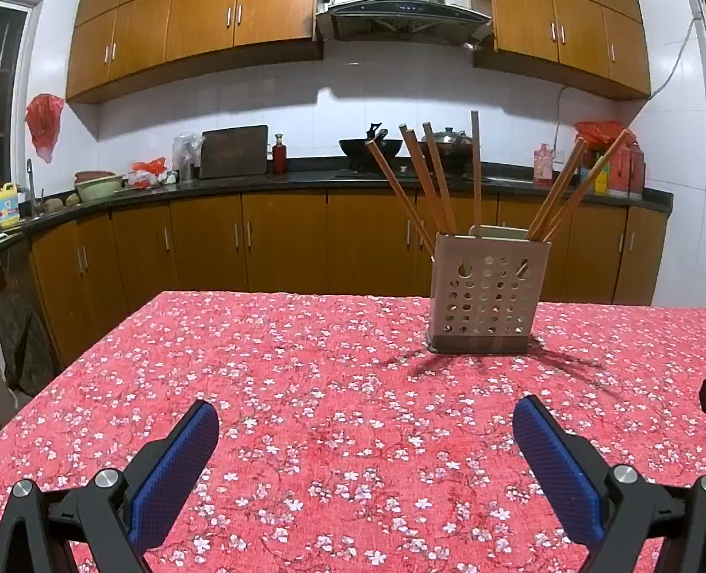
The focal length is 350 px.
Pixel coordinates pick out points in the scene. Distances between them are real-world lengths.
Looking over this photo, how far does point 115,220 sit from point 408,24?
1.794m

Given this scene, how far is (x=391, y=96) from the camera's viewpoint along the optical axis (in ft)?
5.996

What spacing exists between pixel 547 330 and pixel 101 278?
1.824 meters

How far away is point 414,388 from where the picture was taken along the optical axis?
1.132 feet

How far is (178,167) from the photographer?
1.873 m

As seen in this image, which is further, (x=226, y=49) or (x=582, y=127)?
(x=582, y=127)

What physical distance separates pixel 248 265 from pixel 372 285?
576 mm

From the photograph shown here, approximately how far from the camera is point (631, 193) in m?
1.600

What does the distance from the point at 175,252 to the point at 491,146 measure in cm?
184.4

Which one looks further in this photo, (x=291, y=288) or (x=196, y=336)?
(x=291, y=288)

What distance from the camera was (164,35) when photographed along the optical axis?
136.1 centimetres

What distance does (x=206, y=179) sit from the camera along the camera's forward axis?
6.175ft

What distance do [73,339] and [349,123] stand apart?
181.9 cm

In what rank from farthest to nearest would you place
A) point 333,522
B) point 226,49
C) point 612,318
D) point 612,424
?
point 226,49, point 612,318, point 612,424, point 333,522

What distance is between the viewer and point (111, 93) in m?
1.644

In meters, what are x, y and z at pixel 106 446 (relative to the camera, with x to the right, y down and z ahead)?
(-0.223, 0.140, 0.237)

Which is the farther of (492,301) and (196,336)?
(196,336)

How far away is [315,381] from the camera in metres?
0.357

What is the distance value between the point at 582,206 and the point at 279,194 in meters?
1.441

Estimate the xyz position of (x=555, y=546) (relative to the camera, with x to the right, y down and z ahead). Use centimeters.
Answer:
(13.3, 17.2, 15.9)

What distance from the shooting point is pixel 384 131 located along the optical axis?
1472 mm

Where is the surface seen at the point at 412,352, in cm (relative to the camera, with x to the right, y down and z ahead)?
(7.1, 7.8, 41.3)

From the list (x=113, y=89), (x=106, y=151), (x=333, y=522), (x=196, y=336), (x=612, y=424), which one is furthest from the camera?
(x=106, y=151)
